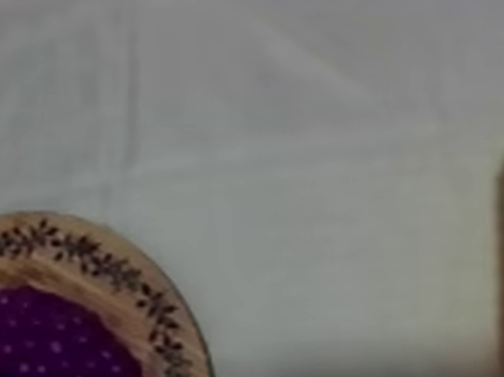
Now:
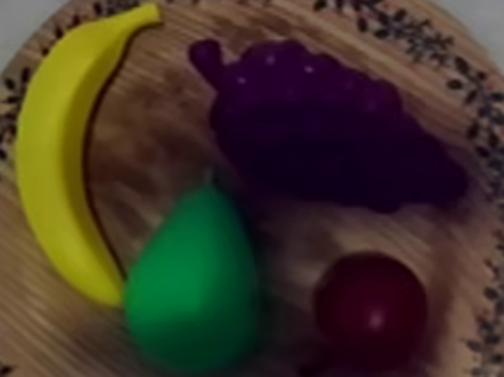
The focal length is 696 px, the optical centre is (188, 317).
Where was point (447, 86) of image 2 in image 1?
[137, 305]
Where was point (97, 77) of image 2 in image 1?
out of view
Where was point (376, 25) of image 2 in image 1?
[92, 267]
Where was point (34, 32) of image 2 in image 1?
out of view
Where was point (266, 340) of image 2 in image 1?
out of view
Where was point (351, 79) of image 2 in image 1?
[54, 309]
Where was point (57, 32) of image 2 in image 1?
out of view
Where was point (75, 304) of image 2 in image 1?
out of view
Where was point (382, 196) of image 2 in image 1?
out of view
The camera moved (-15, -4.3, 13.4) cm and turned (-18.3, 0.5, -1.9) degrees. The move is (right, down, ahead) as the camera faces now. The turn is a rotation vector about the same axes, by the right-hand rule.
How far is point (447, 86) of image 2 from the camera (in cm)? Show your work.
Match in image 1: (137, 305)
Lens distortion: too large to triangulate
Estimated depth: about 28.2 cm
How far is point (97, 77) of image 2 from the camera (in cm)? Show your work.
Match in image 1: out of view, so can't triangulate
Estimated depth: about 31.6 cm
